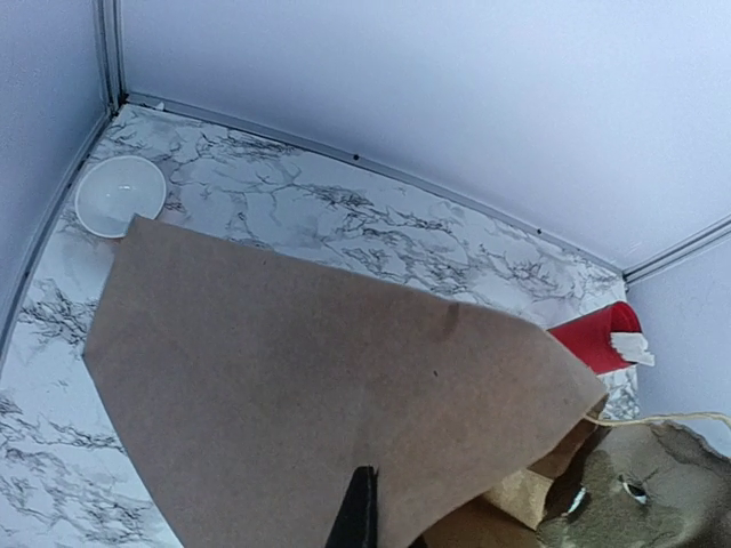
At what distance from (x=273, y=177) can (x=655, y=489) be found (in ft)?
1.816

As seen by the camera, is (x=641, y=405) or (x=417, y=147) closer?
(x=417, y=147)

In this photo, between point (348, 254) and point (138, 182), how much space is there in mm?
304

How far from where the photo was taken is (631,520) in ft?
0.407

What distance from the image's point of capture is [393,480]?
0.081 metres

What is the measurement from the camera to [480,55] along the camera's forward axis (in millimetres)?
436

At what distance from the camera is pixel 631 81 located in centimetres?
41.1

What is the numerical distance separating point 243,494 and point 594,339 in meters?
0.545

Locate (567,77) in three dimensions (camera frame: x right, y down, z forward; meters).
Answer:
(0.269, -0.283, 0.436)

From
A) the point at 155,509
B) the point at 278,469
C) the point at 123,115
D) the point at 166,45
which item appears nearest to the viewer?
the point at 278,469

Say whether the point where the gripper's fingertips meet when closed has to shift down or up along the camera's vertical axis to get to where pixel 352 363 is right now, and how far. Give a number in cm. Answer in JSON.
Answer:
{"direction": "up", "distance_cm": 2.9}

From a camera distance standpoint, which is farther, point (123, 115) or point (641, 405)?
point (641, 405)

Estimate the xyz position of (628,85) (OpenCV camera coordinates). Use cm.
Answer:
(36.6, -28.1, 41.8)

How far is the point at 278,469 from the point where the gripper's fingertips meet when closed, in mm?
38

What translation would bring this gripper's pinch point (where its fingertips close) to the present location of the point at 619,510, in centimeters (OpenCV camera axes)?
(11.2, 5.2, 3.7)

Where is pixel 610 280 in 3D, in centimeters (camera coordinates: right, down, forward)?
(56.3, -0.4, 79.5)

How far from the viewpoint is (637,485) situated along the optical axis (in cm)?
13.2

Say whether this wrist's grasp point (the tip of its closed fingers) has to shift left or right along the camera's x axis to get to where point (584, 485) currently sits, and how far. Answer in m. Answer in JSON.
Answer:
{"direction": "right", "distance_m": 0.099}

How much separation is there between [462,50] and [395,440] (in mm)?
496

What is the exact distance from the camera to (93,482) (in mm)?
306

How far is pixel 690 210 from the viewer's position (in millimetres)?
612

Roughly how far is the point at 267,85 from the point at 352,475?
56.3cm

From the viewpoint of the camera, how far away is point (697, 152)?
0.481m

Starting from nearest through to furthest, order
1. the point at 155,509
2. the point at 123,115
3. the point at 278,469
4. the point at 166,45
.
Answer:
the point at 278,469 → the point at 155,509 → the point at 166,45 → the point at 123,115

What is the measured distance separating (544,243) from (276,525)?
74.8 centimetres

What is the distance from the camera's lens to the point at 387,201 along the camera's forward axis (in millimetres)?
604

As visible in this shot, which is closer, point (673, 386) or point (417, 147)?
point (417, 147)
